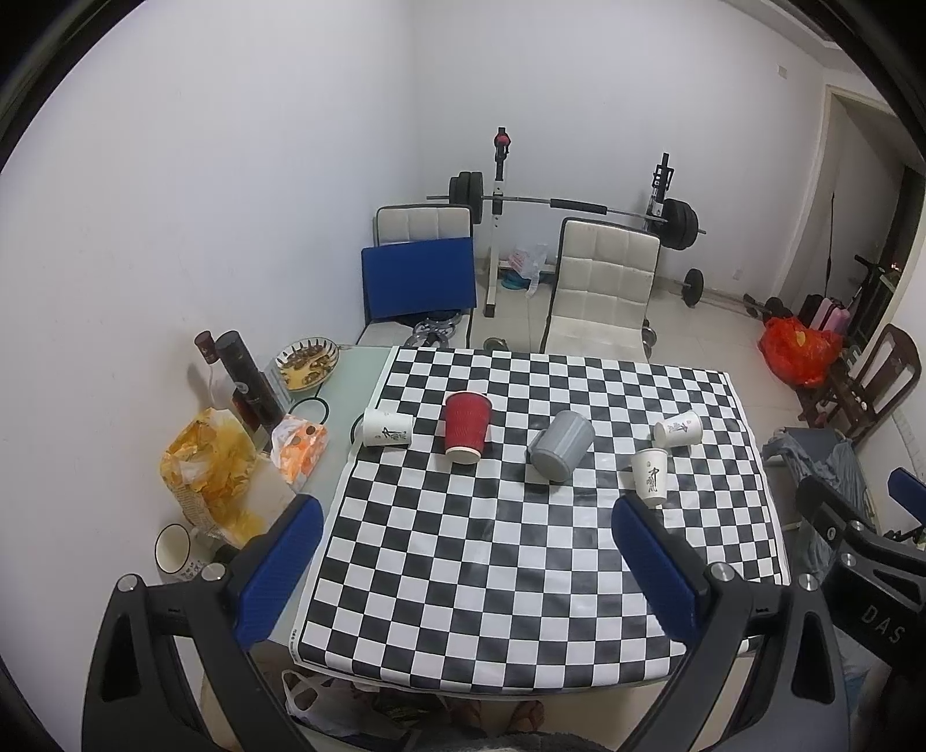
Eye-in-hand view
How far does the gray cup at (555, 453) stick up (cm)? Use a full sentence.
As it sits, the gray cup at (555, 453) is 8.2 centimetres tall.
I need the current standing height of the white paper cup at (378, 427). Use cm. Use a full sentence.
As it sits, the white paper cup at (378, 427) is 6.9 centimetres tall.
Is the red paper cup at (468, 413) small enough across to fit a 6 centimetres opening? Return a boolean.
false
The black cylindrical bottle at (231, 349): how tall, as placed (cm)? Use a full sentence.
The black cylindrical bottle at (231, 349) stands 26.1 centimetres high.
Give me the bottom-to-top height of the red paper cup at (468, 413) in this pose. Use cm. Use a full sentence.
As it sits, the red paper cup at (468, 413) is 8.2 centimetres tall.
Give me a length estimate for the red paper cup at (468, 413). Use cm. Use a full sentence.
The length of the red paper cup at (468, 413) is about 12.8 centimetres.
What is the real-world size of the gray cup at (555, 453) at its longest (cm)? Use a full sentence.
A ruler laid along the gray cup at (555, 453) would read about 12.4 centimetres.
